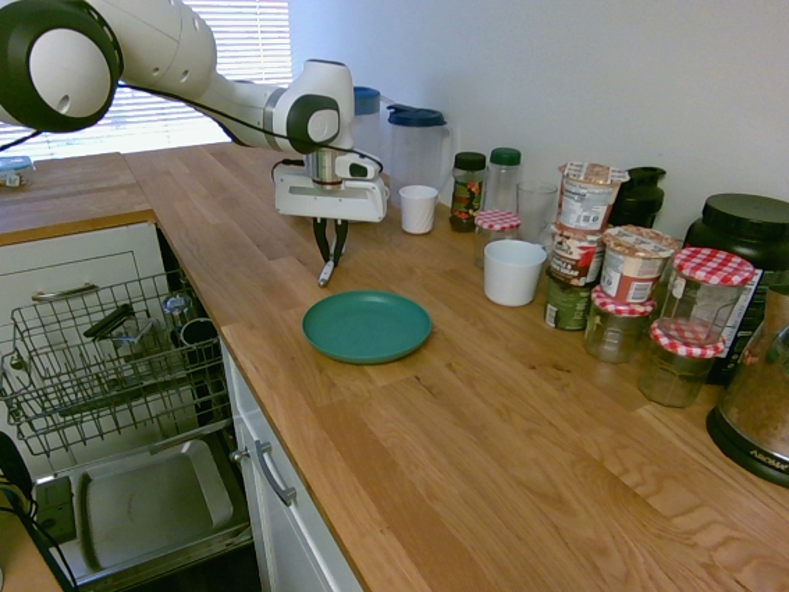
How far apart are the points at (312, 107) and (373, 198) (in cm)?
19.5
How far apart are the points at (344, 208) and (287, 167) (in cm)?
12.3
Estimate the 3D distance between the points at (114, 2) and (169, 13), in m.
0.059
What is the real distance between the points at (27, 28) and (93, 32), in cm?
5.5
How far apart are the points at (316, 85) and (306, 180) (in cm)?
17.1
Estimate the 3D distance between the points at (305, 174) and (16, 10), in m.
0.536
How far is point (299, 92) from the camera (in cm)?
77.5
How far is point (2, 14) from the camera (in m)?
0.421
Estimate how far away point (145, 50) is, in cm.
55.2
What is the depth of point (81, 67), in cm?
44.9
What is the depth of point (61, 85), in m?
0.444
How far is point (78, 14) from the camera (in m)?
0.452
